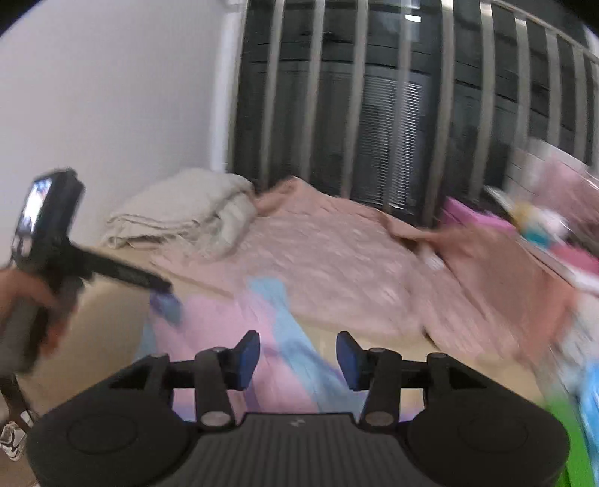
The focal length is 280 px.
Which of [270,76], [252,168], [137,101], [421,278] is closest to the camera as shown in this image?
[421,278]

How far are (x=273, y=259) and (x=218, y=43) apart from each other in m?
0.895

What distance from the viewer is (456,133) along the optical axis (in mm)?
648

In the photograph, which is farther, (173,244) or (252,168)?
(252,168)

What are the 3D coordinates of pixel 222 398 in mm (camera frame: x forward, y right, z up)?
(64, -20, -32)

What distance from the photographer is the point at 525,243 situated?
30.2cm

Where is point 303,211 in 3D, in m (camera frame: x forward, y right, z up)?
(0.768, 0.009, 0.169)

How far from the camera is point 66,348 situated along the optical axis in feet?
0.783

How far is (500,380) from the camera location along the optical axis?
0.838 feet

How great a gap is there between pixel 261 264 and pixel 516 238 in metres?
0.422

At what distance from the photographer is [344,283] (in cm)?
43.0

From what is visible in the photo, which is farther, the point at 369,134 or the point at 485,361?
the point at 369,134

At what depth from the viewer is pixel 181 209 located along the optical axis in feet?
1.608

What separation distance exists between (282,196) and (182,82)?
509 mm

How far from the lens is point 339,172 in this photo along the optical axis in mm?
837

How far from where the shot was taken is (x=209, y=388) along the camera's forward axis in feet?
0.222

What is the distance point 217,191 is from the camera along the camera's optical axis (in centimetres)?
54.3

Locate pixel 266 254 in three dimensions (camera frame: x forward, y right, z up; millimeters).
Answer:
(497, -60, 30)

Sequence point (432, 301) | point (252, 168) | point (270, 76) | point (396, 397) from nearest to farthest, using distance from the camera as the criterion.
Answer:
1. point (396, 397)
2. point (432, 301)
3. point (270, 76)
4. point (252, 168)

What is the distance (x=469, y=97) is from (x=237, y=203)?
0.733m

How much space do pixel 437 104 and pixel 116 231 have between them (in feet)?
3.044

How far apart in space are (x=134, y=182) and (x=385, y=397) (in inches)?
31.19

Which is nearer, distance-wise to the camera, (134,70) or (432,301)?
(432,301)
